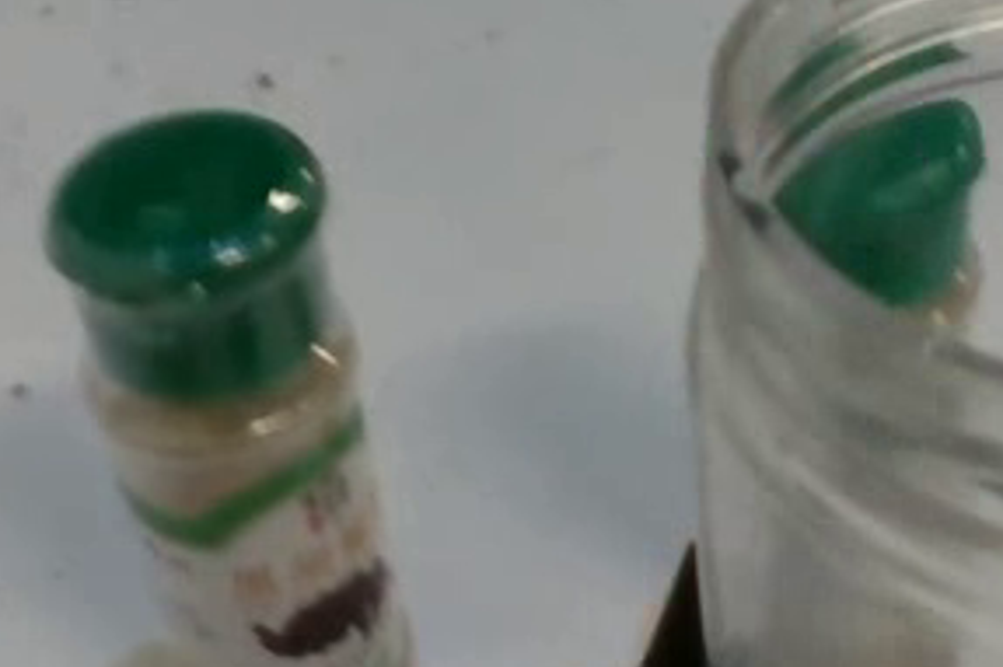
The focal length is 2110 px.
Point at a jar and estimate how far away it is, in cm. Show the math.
Pixel: (190, 218)
Edge pixels: (115, 460), (357, 407)
Span in pixels = √((357 - 115)² + (460 - 407)²) = 248 px
Actual span ≈ 3.3 cm
Distance = focal length · actual span / span in pixels = 2110 · 3.3 / 248 = 28.1 cm
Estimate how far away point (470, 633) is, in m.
0.347
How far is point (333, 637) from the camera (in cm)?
31.0
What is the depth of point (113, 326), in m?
0.268
